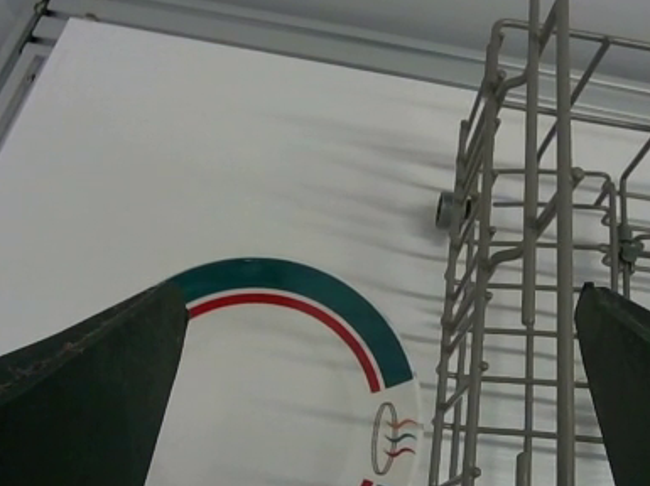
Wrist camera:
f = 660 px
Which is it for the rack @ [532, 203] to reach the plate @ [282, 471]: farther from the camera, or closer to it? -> farther
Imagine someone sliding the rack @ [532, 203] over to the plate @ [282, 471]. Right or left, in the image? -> left
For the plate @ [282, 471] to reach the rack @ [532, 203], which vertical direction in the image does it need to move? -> up
